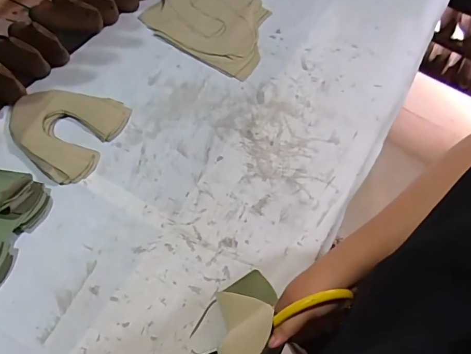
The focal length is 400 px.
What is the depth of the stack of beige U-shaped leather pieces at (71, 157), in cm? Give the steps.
Endpoints: (9, 119), (129, 119)
True size: about 19.5 cm
Size in pixels = 129 - 9 = 120 px
Distance = focal length * true size / size in pixels = 400 * 19.5 / 120 = 65.0 cm
